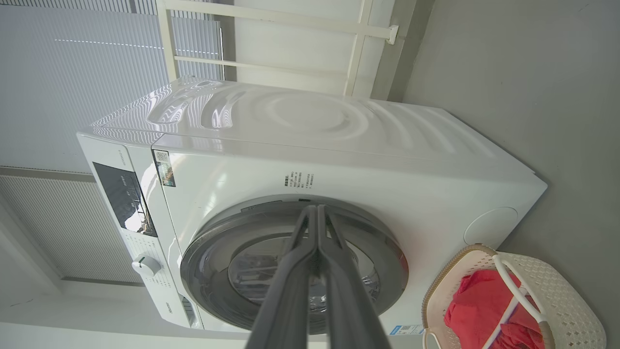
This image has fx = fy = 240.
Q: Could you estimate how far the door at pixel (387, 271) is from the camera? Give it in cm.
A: It's 48.7 cm away.
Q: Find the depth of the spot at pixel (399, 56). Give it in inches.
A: Estimated at 40.4 in.
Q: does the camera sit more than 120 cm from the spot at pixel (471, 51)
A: No.
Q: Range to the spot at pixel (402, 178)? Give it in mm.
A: I'd say 403 mm.
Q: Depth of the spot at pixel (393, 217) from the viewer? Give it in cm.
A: About 45.2 cm.
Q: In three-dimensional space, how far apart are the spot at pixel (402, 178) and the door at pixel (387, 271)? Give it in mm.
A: 211 mm or so.
